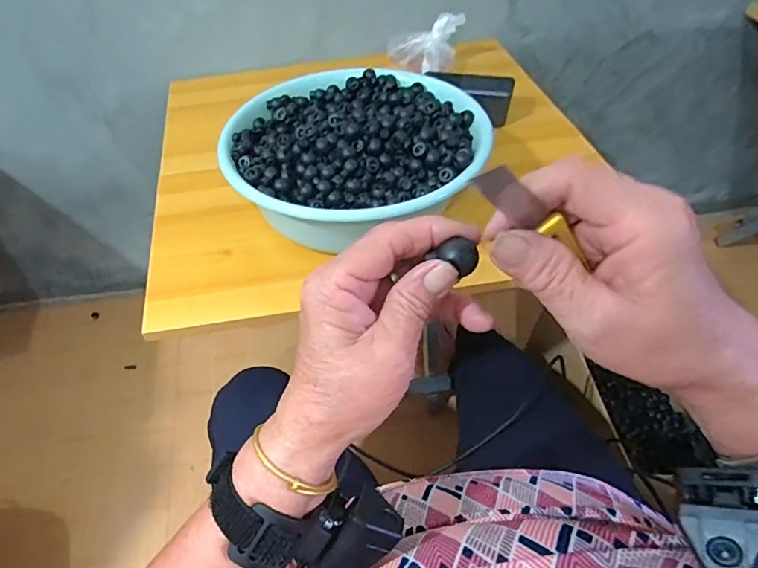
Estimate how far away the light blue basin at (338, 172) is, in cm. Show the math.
Opposite edges: (216, 150), (492, 150)
True size: about 32.6 cm
Size in the image = 492 - 216 = 276 px
Focal length: about 480 px
Depth = focal length * true size / size in the image = 480 * 32.6 / 276 = 56.7 cm
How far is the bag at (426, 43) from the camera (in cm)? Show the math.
Opposite edges: (390, 59), (465, 17)
True size: about 14.0 cm
Size in the image = sqrt((465 - 390)^2 + (59 - 17)^2) = 86 px
Depth = focal length * true size / size in the image = 480 * 14.0 / 86 = 78.1 cm
